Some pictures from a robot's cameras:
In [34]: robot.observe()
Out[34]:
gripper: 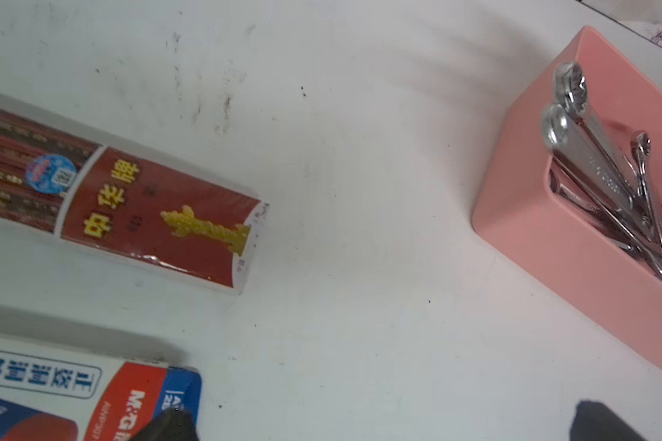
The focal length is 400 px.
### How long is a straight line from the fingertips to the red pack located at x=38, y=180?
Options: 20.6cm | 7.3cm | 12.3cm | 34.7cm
20.6cm

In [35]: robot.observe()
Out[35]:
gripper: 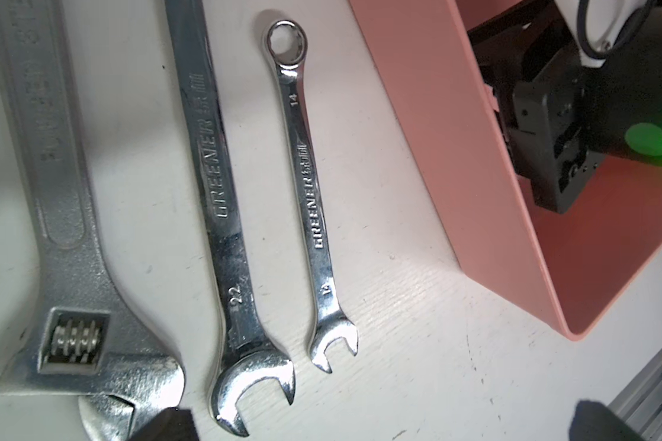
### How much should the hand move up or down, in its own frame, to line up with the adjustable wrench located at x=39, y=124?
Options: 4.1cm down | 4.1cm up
4.1cm up

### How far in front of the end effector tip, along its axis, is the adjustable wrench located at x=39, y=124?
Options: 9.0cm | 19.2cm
9.0cm

